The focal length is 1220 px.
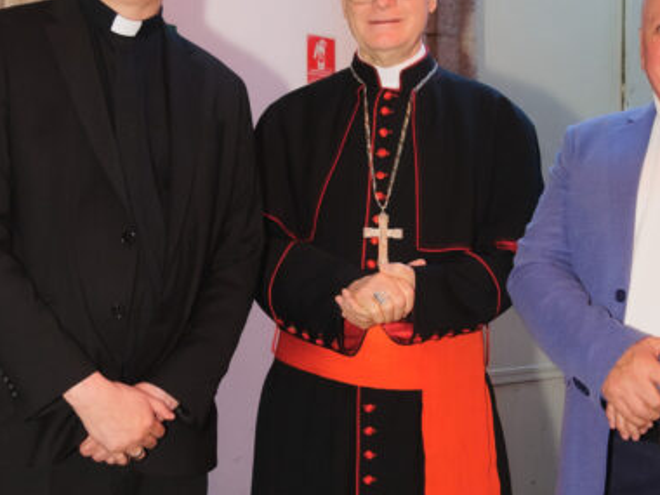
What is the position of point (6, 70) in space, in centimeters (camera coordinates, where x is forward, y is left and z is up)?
(201, 53, 29)

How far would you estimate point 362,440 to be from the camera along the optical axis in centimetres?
241

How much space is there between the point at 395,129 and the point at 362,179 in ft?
0.41

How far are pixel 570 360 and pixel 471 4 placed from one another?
246cm

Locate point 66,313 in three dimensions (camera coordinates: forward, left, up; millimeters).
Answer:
(1959, 417, -104)

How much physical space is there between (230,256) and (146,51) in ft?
1.28

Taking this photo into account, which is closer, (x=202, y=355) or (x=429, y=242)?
(x=202, y=355)

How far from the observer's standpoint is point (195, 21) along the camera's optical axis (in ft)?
11.8

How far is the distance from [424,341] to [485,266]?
0.20 meters

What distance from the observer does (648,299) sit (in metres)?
2.09

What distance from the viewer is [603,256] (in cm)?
215

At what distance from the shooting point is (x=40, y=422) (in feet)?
6.30

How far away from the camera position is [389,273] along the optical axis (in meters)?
2.33

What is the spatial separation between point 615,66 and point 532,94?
532 mm

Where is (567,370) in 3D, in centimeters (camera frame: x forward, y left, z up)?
(212, -41, -21)

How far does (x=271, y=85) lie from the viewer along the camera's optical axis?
385 cm

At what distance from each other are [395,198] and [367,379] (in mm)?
372

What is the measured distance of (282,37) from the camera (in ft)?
12.7

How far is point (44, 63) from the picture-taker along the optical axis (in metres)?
2.03

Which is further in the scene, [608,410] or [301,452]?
[301,452]
